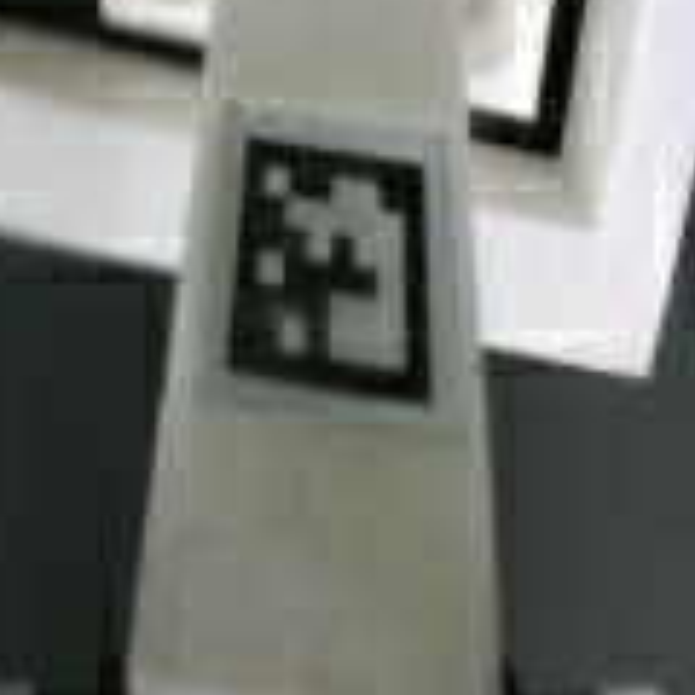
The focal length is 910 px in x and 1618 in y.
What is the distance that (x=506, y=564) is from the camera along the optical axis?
0.916 ft

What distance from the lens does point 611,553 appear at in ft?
0.922

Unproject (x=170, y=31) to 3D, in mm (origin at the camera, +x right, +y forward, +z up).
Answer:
(-44, 223, 44)

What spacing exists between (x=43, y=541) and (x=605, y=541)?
0.541 feet

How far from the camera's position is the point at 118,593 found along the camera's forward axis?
27.1 centimetres

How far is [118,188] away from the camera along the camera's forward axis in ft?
0.687

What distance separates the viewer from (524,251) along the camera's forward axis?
0.221 metres

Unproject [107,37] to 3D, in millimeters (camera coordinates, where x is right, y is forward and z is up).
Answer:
(-60, 222, 44)

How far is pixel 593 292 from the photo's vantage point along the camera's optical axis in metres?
0.226

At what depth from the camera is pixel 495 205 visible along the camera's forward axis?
22.0 centimetres

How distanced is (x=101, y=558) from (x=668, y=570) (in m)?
0.167

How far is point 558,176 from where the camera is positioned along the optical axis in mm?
234

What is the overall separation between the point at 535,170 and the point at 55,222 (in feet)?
0.387

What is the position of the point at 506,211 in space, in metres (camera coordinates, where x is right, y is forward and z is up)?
(0.037, 0.219, 0.018)

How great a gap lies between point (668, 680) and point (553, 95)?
118 mm

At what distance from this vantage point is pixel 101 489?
0.857 ft

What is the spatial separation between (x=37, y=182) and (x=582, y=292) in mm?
130

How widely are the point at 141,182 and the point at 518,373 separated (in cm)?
11.2

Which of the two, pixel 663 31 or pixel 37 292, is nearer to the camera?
pixel 663 31
